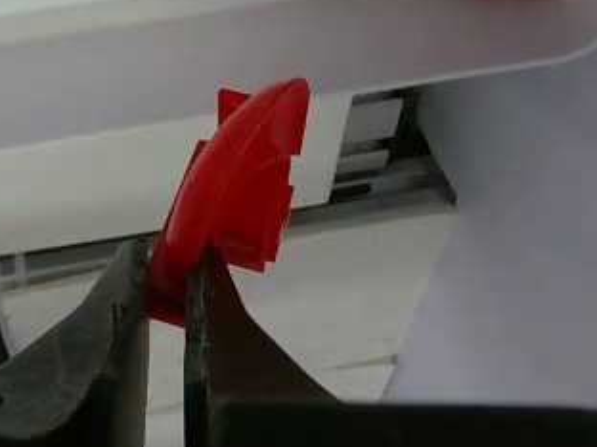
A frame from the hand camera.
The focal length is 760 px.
Estimate how far from the lens the spot at [127, 75] is. Roughly is fine. The depth is 194 mm.
Which object has the greater depth, the spot at [576, 235] or the spot at [92, 90]? The spot at [576, 235] is farther.
Need depth of the spot at [129, 384] from the camera. Roughly is fine. It's roughly 81 mm from the lens.
What's the camera depth reading for the spot at [253, 23]? Roughly is fine. That's 209 mm.
Depth to the spot at [14, 365], please. Roughly is fine. Depth: 85 mm.
Say how far the spot at [14, 365] is from the spot at [576, 235]. Roughly is fine. Around 198 mm.
